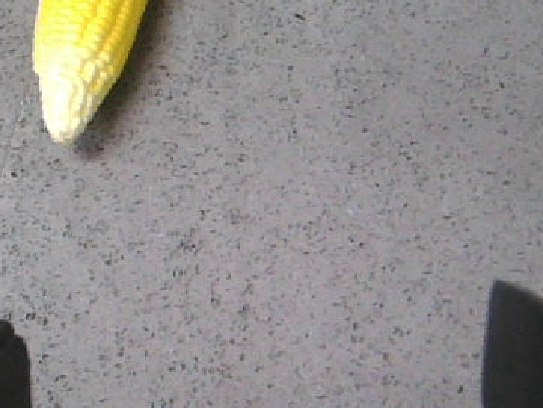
Point (400, 218) lies at roughly 299mm from the camera.
Point (18, 136) sits 323mm from the camera.
Of point (329, 139) and point (223, 363), the lower depth value goes to point (223, 363).
From the viewpoint of this photo, point (486, 168) is 311mm away.
A straight line from point (144, 318) to point (223, 363) would be 35mm long.
Along the camera's viewing axis, point (210, 393) is 265mm out.
